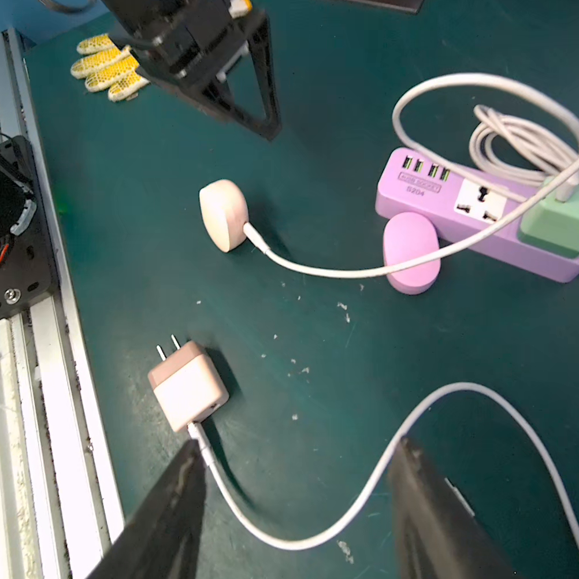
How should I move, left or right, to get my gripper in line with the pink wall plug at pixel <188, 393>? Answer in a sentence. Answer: The lateral correction needed for the pink wall plug at pixel <188, 393> is to the left.
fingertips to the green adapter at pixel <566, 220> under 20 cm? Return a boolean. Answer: false
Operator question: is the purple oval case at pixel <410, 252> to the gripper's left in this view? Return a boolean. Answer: false
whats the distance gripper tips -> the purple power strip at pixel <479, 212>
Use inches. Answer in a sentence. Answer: Measured from the fingertips, the purple power strip at pixel <479, 212> is 10 in away.
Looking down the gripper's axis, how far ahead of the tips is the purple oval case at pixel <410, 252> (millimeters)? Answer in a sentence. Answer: The gripper's remaining advance to be level with the purple oval case at pixel <410, 252> is 206 mm.
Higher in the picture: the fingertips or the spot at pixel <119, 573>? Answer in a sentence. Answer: In the picture, the fingertips appear higher than the spot at pixel <119, 573>.
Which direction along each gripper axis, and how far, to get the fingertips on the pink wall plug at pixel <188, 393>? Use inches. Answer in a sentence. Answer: Measured from the fingertips in the gripper frame, the pink wall plug at pixel <188, 393> lies 3 in left, 5 in down and 6 in forward.
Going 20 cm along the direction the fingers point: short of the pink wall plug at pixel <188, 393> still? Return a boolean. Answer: false
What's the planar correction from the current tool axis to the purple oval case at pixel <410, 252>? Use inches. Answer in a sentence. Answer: The in-plane displacement from the gripper axis to the purple oval case at pixel <410, 252> amounts to 4 in right and 2 in down.
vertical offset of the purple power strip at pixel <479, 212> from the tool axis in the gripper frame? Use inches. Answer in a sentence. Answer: The up/down move of the end effector in its own frame that lines it up with the purple power strip at pixel <479, 212> is 1 in down.
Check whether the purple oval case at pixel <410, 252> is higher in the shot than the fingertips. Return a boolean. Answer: True.
